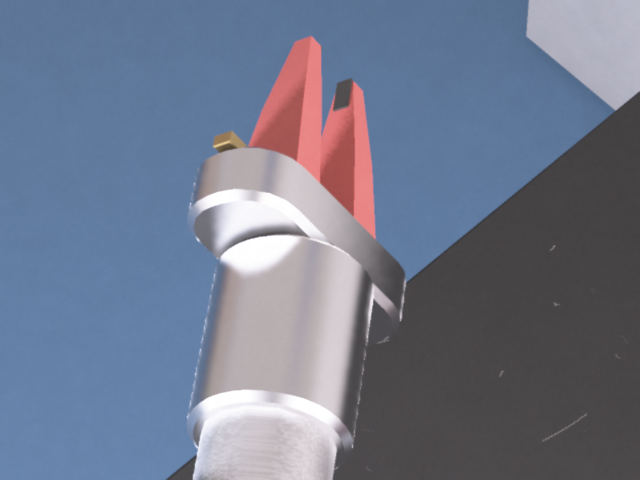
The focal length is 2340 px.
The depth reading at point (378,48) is 233 centimeters.
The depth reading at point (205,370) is 89 centimeters.
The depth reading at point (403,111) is 229 centimeters.
